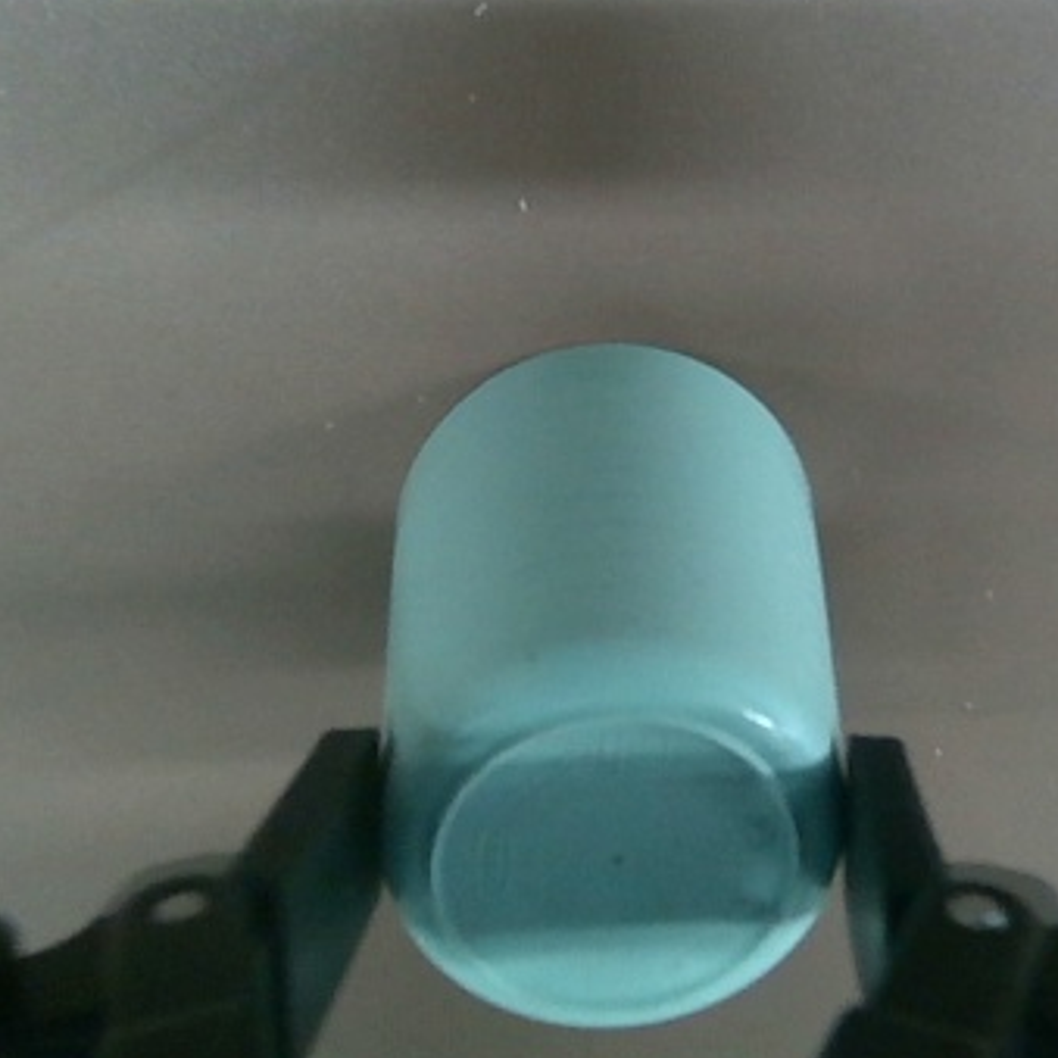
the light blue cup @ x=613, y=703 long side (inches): 3.8
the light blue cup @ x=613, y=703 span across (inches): 2.2
